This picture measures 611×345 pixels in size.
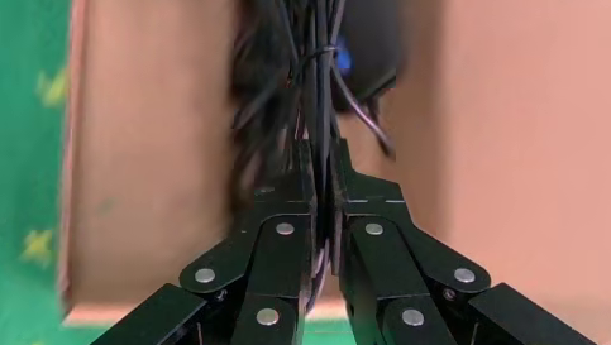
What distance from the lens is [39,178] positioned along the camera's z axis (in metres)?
0.251

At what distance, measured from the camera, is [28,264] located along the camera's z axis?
246 mm

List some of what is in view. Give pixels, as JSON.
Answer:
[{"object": "mouse", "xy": [371, 24]}]

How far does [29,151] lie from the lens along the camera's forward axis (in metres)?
0.249

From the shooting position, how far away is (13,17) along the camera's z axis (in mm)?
247

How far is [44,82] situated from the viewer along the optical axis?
0.253 metres

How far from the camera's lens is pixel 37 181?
25.0 centimetres
